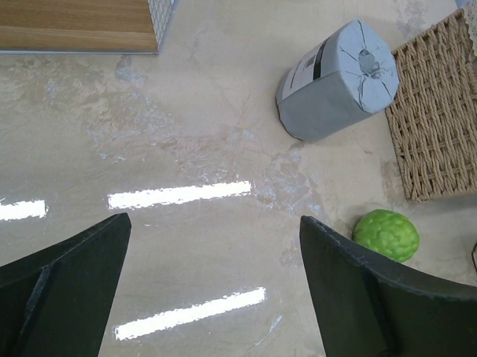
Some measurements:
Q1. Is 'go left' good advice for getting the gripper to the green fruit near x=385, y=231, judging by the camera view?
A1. no

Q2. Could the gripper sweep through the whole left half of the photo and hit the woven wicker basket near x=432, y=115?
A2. no

